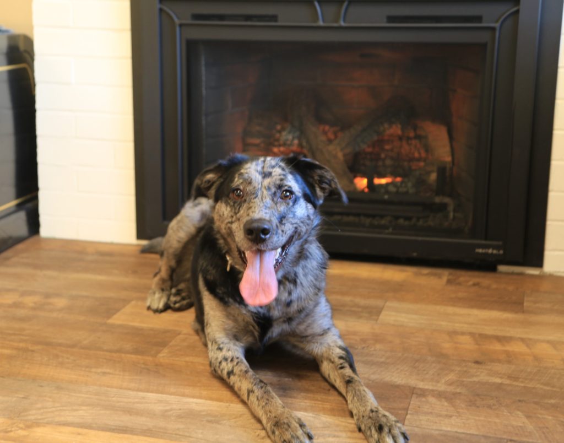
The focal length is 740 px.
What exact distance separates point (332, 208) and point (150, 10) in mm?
1256

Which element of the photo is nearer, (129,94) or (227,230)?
(227,230)

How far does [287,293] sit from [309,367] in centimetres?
26

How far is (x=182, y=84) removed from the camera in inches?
137

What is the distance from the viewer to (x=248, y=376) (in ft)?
7.15

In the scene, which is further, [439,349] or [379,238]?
[379,238]

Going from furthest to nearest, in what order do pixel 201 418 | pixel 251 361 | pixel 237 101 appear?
1. pixel 237 101
2. pixel 251 361
3. pixel 201 418

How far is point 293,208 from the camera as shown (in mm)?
2342

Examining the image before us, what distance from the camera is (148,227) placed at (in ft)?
12.0

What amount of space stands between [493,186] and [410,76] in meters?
0.63

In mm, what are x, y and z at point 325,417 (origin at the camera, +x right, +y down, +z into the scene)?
(123, 557, 2092)

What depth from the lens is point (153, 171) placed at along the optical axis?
3.57m

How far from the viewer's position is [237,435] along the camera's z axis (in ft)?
6.56

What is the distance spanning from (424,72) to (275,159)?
49.4 inches

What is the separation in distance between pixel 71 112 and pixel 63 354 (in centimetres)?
156

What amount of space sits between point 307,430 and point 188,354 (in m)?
0.68

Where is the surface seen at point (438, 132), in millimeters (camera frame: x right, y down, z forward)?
(736, -419, 3475)

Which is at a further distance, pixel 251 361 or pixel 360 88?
pixel 360 88

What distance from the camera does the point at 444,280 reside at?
10.8 ft

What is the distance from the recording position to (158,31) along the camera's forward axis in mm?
3414

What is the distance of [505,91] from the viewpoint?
3.17 metres

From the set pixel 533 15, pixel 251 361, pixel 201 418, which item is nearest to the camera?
pixel 201 418

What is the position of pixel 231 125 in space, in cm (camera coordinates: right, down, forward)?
(-25, -47, 366)
